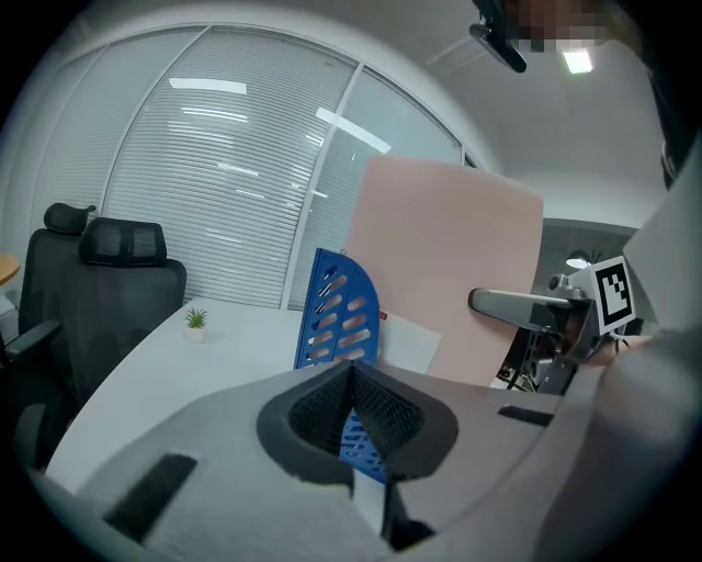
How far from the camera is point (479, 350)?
15.0cm

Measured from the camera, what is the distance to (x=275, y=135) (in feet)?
2.262

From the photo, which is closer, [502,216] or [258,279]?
[502,216]

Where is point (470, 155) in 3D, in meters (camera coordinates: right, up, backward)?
(1.381, 1.422, -1.442)

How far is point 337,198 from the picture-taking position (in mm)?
908

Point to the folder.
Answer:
(461,265)

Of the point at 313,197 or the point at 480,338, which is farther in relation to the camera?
the point at 313,197

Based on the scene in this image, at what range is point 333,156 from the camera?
2.788ft

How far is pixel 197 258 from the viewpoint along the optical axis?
64.9 centimetres

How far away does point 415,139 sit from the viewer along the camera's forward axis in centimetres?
108.6

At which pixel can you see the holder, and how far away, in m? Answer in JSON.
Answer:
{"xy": [341, 313], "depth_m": 0.207}

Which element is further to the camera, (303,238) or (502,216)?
(303,238)

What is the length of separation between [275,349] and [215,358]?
0.190m

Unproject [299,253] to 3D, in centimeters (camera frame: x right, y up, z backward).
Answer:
(-28.2, 12.7, -87.2)

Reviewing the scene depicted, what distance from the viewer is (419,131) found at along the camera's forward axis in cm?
109.4

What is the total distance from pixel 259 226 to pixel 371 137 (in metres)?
0.924

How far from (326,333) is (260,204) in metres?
0.804

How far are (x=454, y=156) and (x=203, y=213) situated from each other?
2139mm

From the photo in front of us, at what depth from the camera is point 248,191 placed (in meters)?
0.701
